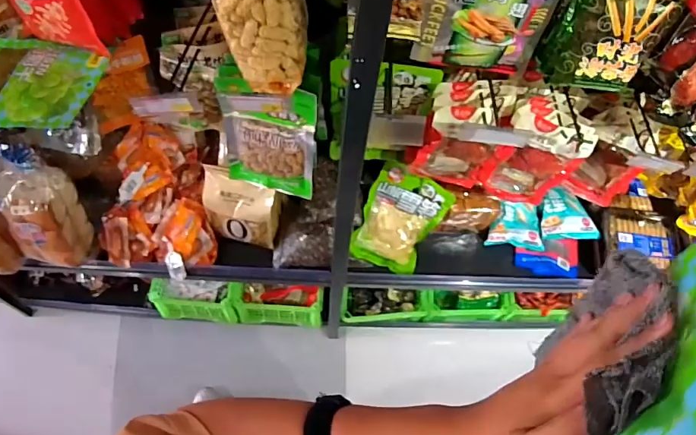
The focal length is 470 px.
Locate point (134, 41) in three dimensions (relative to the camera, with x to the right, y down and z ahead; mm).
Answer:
(-350, -288, 665)

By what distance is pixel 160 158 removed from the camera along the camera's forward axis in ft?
3.36

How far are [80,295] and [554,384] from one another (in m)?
1.52

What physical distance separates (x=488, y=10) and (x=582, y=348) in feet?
1.52

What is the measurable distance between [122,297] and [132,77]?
88.6 centimetres

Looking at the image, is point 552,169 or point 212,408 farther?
point 552,169

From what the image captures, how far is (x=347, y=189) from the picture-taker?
664 millimetres

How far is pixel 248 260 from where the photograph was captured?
1082 millimetres

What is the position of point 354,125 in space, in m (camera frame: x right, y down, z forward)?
(0.007, -0.106, 0.537)

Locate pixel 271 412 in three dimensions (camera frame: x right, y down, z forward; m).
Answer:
(-0.059, 0.141, 0.320)

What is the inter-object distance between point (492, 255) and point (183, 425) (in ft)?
3.08

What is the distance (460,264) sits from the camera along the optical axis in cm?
111.1

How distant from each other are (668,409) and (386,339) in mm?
1463

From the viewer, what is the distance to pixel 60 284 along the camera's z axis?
1359 mm

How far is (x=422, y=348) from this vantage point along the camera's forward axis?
1.80 meters

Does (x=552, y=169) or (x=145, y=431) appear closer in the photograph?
(x=145, y=431)

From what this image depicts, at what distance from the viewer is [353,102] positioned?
0.50 meters

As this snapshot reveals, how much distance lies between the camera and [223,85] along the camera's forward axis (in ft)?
2.15

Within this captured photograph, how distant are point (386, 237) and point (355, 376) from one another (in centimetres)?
65.6

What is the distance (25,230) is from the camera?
85.9 cm
